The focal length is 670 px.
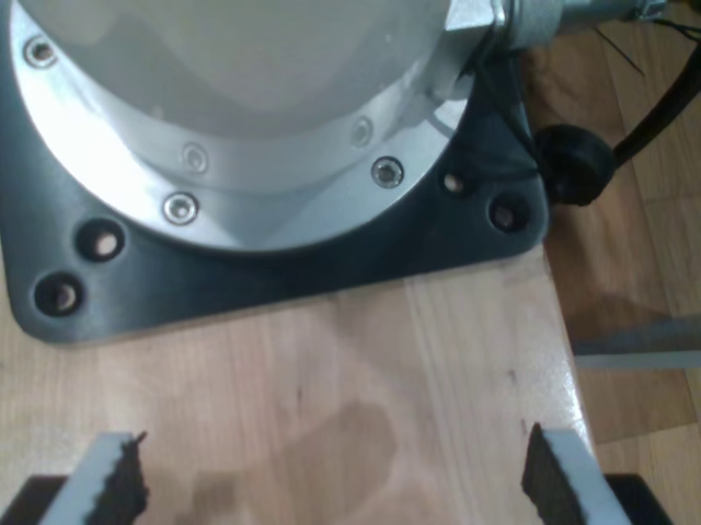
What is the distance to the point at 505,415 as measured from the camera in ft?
0.61

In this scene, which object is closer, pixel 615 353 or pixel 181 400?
pixel 181 400

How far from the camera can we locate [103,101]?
103 millimetres

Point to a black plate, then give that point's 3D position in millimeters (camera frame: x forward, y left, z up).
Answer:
(273, 263), at (166, 20, 1)

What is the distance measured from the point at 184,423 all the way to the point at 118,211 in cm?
5.8

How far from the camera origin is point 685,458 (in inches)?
38.87

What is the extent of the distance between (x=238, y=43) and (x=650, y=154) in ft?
3.62

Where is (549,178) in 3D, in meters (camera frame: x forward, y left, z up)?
(0.190, -0.056, 0.025)

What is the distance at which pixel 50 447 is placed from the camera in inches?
6.82

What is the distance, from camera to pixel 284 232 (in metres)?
0.16

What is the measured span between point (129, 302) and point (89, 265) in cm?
1.4

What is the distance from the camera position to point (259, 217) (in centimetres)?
15.5

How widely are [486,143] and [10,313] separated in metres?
0.13

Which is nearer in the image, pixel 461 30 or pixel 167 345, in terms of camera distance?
pixel 461 30

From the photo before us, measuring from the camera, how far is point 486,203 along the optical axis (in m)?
0.19

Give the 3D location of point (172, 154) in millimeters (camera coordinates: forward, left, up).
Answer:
(116, 31, 20)

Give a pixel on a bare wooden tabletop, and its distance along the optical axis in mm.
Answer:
(329, 373), 182 mm

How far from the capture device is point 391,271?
0.18 metres

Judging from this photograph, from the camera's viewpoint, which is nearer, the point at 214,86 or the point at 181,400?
the point at 214,86
